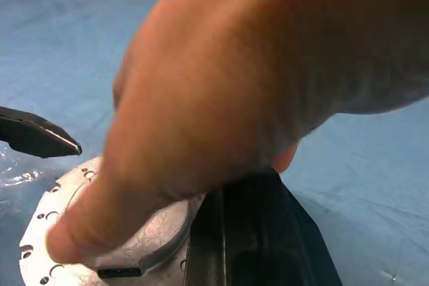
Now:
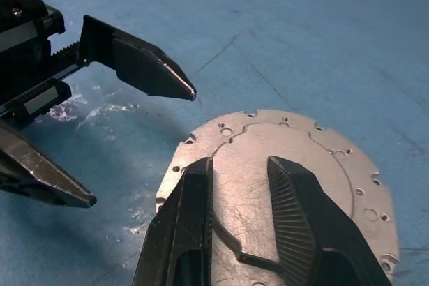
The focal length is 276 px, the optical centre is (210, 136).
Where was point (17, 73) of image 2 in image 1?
out of view
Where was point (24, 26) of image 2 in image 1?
out of view
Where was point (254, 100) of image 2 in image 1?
hidden
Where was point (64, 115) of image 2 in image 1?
out of view
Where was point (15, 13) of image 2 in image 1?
out of view
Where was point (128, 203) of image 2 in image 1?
hidden
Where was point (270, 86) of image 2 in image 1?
hidden
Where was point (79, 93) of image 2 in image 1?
out of view
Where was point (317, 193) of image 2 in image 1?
on the gripper
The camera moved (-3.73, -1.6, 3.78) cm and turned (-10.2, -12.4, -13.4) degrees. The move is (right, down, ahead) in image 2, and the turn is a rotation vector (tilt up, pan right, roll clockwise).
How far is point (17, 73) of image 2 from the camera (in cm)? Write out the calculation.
Match in image 1: out of view, so can't triangulate
Depth by eye ≈ 13.3 cm
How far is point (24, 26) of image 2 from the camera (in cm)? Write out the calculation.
Match in image 1: out of view, so can't triangulate
Depth by eye ≈ 12.3 cm
